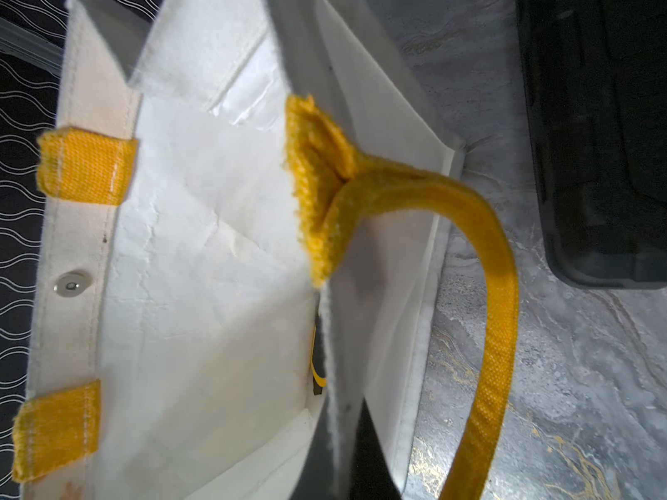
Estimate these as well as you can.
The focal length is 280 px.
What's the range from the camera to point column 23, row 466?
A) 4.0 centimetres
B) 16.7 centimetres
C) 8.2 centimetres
B)
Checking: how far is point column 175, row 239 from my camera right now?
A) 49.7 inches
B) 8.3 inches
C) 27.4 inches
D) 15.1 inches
B)
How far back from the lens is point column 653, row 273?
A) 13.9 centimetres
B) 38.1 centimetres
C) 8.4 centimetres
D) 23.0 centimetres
A)
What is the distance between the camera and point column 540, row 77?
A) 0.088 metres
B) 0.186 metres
B)
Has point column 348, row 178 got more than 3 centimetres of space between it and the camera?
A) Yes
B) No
A)
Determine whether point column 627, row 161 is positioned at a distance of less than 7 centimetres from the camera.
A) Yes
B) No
B)
